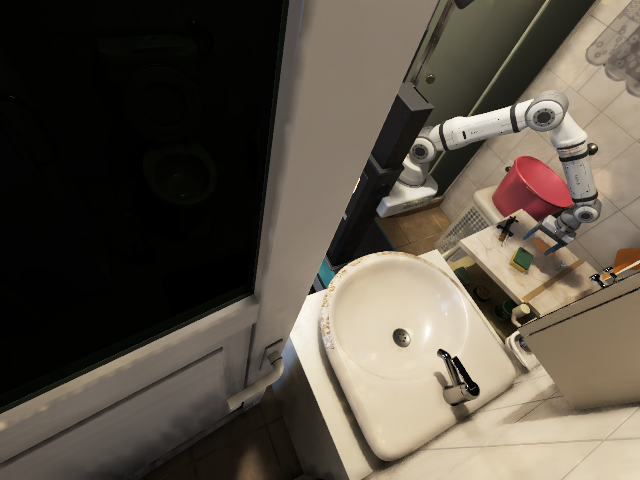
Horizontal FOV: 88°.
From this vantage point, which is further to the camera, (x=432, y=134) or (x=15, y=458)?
(x=432, y=134)

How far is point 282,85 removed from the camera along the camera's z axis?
202 millimetres

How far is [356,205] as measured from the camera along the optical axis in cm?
136.6

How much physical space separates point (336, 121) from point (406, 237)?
219.3 cm

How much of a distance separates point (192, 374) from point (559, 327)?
24.30 inches

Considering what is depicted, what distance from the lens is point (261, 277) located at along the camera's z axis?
40.0 centimetres

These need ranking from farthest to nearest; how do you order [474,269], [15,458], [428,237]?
[428,237], [474,269], [15,458]

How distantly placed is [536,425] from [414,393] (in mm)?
357

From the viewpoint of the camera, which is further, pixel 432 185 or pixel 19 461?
pixel 432 185

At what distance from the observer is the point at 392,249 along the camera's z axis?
75.18 inches

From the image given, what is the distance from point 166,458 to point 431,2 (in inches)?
64.22

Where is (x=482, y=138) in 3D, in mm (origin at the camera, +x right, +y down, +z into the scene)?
(556, -347, 1131)

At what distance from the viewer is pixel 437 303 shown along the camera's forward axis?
1168 mm

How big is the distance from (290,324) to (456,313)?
0.697m

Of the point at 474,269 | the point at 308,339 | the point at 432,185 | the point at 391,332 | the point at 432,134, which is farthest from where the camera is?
the point at 474,269

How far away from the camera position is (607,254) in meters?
1.663

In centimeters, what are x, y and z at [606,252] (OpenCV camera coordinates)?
(144.3, 6.3, 166.5)

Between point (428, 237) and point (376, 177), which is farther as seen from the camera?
point (428, 237)

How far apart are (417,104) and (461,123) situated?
240 mm

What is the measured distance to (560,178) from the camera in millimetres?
1725

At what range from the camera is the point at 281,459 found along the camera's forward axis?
4.836 feet

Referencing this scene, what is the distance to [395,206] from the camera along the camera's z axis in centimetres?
132.8

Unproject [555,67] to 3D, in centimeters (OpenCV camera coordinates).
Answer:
(117.9, -86.4, 165.4)
